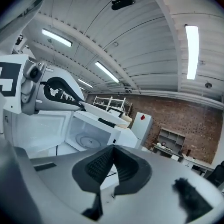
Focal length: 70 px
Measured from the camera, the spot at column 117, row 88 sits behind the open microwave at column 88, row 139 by 10.2 feet.
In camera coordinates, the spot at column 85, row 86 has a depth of 15.4 feet.
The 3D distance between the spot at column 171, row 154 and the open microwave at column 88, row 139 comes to 8.0 feet.
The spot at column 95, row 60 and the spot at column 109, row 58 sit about 2.4 feet from each other.
